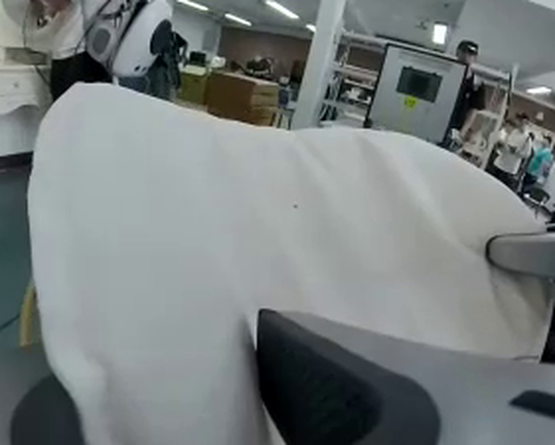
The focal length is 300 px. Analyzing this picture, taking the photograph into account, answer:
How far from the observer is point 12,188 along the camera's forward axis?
4.441 ft

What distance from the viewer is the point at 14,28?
3.586 feet

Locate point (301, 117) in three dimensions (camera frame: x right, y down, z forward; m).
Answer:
(0.300, -1.198, 3.340)

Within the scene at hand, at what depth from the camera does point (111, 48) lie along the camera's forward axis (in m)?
1.03

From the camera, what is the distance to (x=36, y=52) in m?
1.18

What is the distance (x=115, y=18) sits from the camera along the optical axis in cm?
97.9

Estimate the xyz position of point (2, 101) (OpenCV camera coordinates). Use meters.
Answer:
(-1.364, -0.557, 1.023)

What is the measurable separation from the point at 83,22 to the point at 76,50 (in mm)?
135

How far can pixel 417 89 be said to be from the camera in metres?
1.38

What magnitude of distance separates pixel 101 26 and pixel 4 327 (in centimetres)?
128.0

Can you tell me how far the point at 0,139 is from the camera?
137.0cm

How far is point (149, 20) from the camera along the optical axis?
3.298 ft

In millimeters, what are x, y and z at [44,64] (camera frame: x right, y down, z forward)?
(-1272, -840, 1175)

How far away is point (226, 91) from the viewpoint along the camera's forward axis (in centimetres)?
379.5
